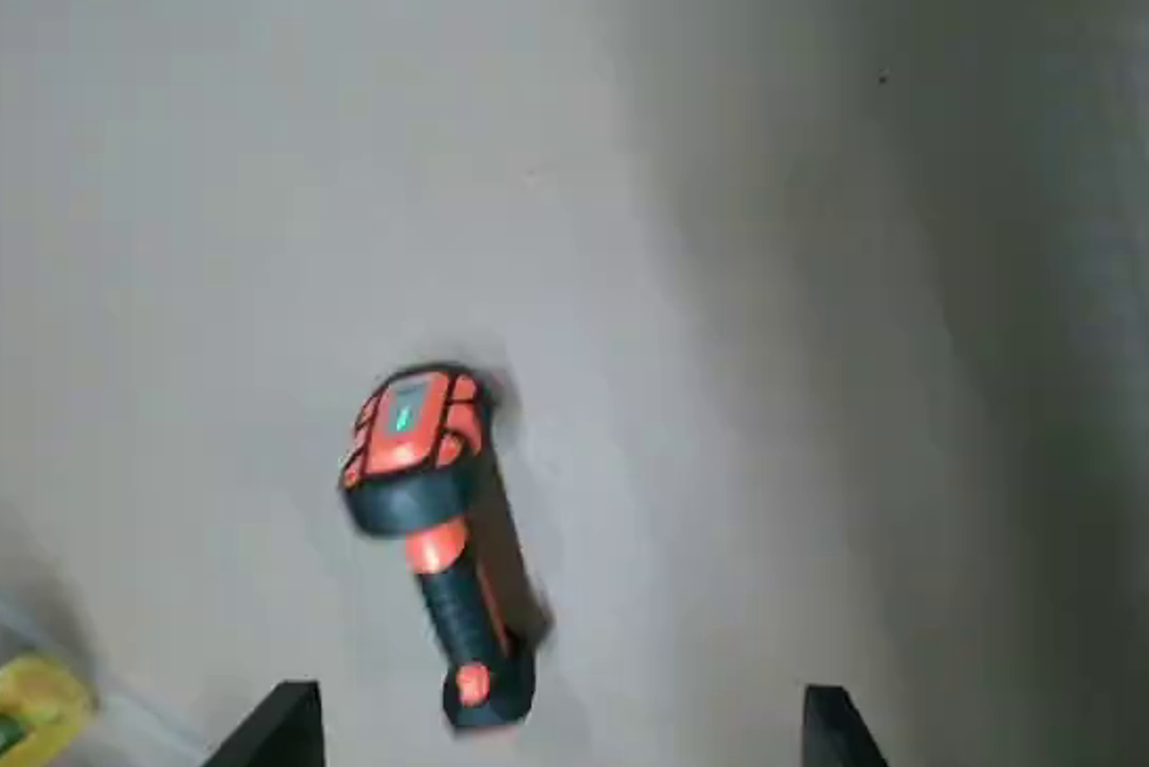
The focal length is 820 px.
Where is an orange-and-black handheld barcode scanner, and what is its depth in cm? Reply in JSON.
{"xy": [412, 473], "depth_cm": 38.6}
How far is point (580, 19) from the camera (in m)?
0.42
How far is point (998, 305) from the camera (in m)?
0.45
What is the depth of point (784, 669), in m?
0.50
